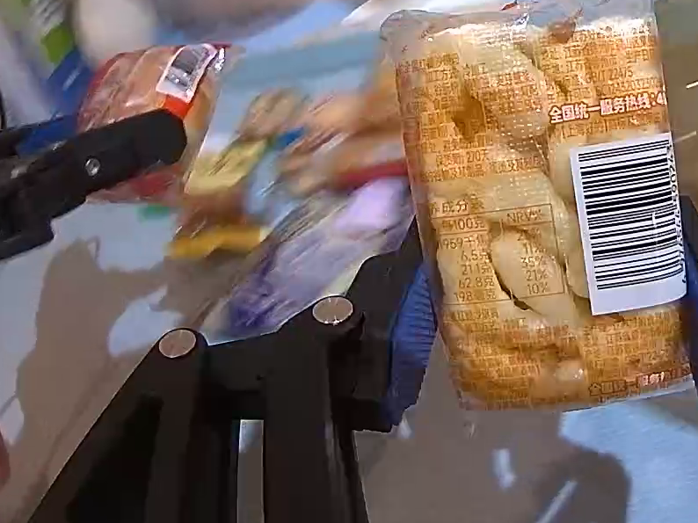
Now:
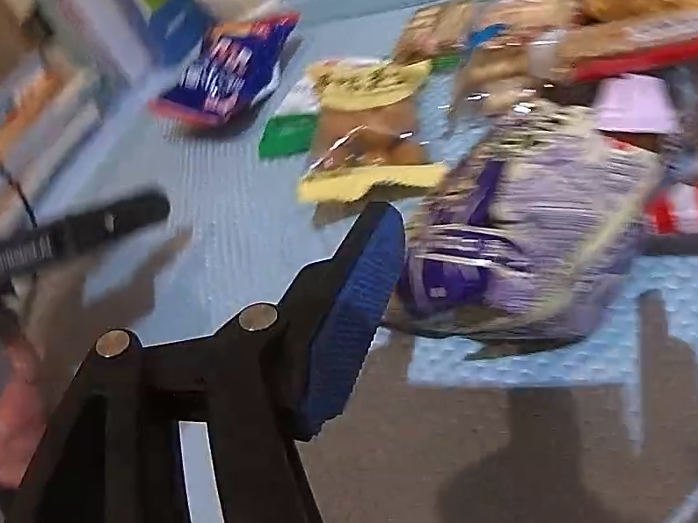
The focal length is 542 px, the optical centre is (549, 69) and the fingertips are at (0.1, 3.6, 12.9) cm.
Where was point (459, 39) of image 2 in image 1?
[281, 129]
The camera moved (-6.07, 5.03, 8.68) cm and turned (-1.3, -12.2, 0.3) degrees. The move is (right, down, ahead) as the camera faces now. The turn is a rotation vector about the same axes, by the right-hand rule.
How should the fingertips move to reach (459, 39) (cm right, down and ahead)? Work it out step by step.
Same point in image 1: (281, 129)
Lens distortion: too large to triangulate
Estimated depth ≈ 29.0 cm
Right of the camera = (x - centre x) · depth / focal length = (459 - 549) · 29.0 / 542 = -4.8 cm
Down from the camera = (y - centre y) · depth / focal length = (39 - 69) · 29.0 / 542 = -1.6 cm
Offset = (right, down, depth) - fingertips = (-4.8, -1.6, 29.0) - (0.1, 3.6, 12.9) = (-4.9, -5.2, 16.1) cm
Would closing now pinch that exact spot? no
